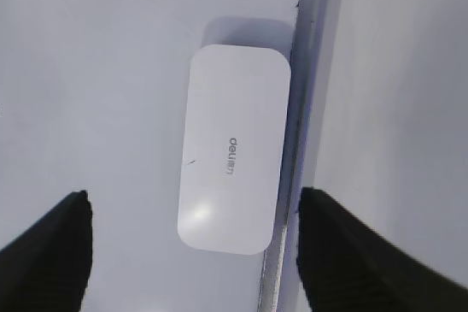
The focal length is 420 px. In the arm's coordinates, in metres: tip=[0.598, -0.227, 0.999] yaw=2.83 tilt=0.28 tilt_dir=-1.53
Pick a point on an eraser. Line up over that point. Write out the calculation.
Eraser: at (232, 158)
Spot straight below the gripper: (210, 132)
Gap right in the picture ≈ 0.014 m
Gap up in the picture ≈ -0.017 m
Picture right, in the arm's axes = (cos(yaw), sin(yaw)) = (cos(2.83), sin(2.83)) = (-0.952, 0.307)
Picture up, in the arm's axes = (-sin(yaw), cos(yaw)) = (-0.307, -0.952)
Move = gap right × picture right + gap up × picture up = 0.014 × (-0.952, 0.307) + (-0.017) × (-0.307, -0.952) = (-0.008, 0.020) m
Goal = tip + move = (0.598, -0.227) + (-0.008, 0.020) = (0.590, -0.207) m
Length of the move = √((-0.008)² + 0.020²) = 0.022 m
Lined up before the move (within 0.02 m)? 0.022 ≥ 0.02, so no
